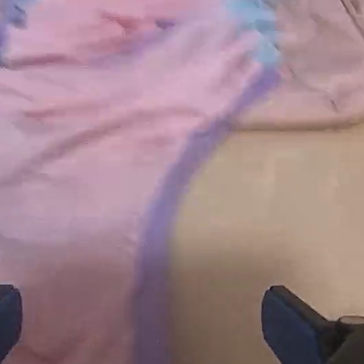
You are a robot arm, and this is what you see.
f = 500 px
- Please report the distance between the lens and the point at 161,343. I need it in millimetres. Digits only.
= 178
- What is the distance between the camera and the pink garment seen at 76,118 in millimetres? Digits only.
= 278
- Tell me whether the point at 67,136 is closer to the camera than the point at 266,280.
= No
- Tell me how far into the scene the point at 58,275 sits, measured from the camera. I need it in millimetres. Digits only.
= 196
- Of the point at 56,214 and the point at 185,123, which has the smaller depth?
= point at 56,214
- Camera distance of the point at 303,246 in millimetres? Digits only.
= 212
- How far off is the point at 161,343 from the pink garment seen at 76,118 in millimetres? Digits only.
= 147
